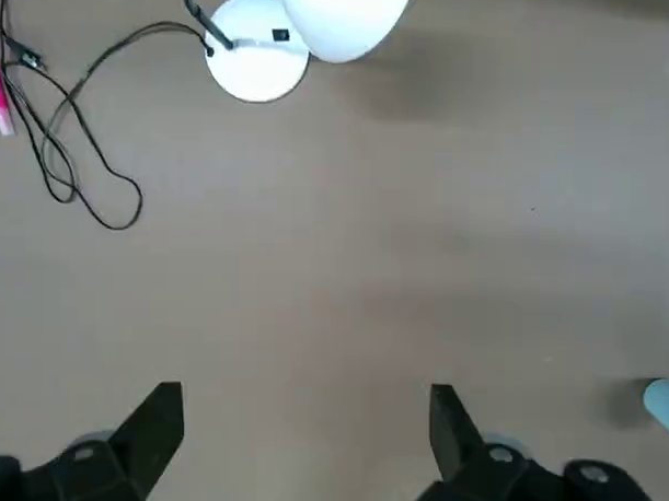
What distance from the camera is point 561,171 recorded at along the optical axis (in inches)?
23.19

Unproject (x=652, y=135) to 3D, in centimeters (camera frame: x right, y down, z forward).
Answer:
(43.6, -15.9, 58.2)

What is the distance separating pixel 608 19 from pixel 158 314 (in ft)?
2.434

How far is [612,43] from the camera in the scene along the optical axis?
1.862 ft

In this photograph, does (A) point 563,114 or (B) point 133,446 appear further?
(A) point 563,114

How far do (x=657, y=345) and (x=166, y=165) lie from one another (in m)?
0.754

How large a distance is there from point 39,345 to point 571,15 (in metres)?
0.883

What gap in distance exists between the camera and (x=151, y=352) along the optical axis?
2.053 ft

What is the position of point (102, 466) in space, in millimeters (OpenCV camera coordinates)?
(-50, 47, 91)

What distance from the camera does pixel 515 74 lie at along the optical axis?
573 millimetres

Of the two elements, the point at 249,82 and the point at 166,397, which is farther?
the point at 249,82

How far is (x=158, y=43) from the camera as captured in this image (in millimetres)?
570

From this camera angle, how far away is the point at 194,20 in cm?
56.5

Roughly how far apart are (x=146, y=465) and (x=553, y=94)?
0.639m

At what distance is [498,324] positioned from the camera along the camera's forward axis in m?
0.617

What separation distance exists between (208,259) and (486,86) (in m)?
0.454

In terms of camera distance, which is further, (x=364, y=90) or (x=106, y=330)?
(x=106, y=330)

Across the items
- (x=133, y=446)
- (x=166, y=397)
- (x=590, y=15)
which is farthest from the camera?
(x=590, y=15)

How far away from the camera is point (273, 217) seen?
59.9 centimetres

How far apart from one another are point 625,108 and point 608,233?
0.561 ft

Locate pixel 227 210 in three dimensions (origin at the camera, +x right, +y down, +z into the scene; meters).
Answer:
(-0.151, -0.056, 0.599)

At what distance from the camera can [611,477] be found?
8.7cm

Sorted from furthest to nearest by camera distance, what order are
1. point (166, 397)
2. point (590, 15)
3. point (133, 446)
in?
1. point (590, 15)
2. point (166, 397)
3. point (133, 446)
